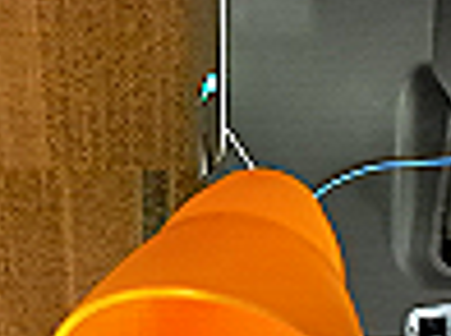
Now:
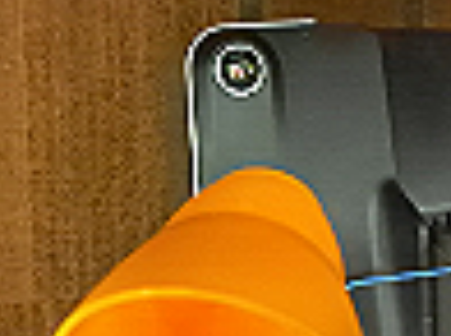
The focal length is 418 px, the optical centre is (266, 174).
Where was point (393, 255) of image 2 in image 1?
[418, 141]
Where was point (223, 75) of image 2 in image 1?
out of view
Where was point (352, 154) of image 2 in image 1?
[390, 33]
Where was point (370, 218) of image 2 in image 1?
[399, 104]
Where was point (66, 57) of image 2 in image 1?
out of view
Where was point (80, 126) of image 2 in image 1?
out of view
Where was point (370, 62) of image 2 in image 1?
out of view
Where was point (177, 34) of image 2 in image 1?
out of view
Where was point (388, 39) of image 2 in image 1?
out of view
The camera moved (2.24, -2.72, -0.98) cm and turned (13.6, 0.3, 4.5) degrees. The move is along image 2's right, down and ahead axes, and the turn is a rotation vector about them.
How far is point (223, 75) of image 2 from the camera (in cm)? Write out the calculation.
Same point in image 1: out of view, so can't triangulate
Estimated depth ~ 43.5 cm
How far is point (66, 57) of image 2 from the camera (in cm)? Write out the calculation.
Same point in image 1: out of view, so can't triangulate
Estimated depth ~ 66.7 cm
